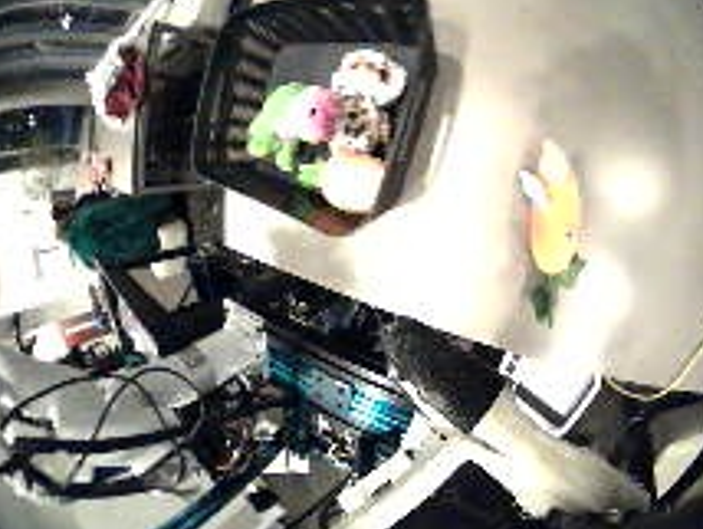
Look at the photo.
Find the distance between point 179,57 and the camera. About 157.1 cm.
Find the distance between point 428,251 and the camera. About 36.5 cm.
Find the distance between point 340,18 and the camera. About 24.8 cm.
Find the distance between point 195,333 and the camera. About 64.8 cm.
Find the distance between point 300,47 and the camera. About 36.2 cm.
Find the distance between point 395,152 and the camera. About 22.6 cm.
